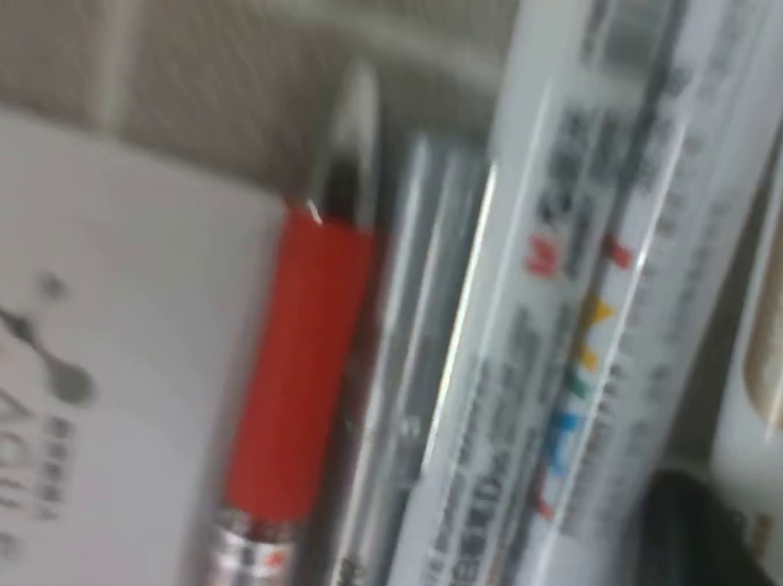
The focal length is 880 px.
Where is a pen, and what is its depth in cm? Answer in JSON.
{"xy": [326, 243], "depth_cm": 11.2}
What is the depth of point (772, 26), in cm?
10.1
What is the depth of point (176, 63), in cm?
11.0
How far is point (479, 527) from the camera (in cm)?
12.0
